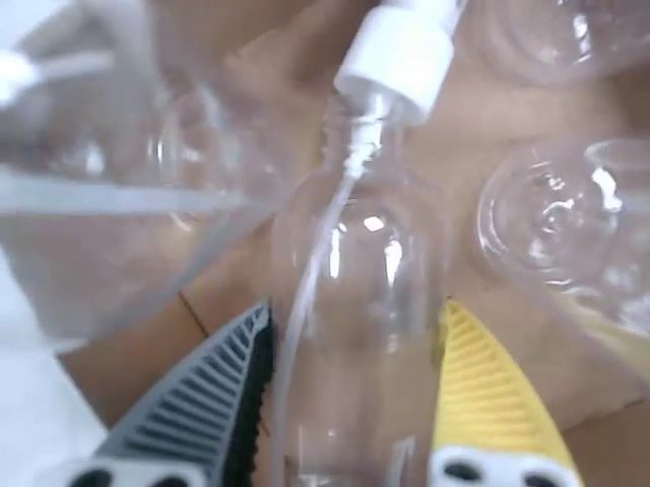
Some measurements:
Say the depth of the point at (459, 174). 0.132 m
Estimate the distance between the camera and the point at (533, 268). 0.132 m
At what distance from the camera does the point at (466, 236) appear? 0.134 m
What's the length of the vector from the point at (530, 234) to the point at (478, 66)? 0.049 m
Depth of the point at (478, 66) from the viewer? 0.126 m
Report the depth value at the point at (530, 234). 0.131 m
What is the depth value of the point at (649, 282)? 0.127 m
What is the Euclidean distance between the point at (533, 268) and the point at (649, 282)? 0.030 m
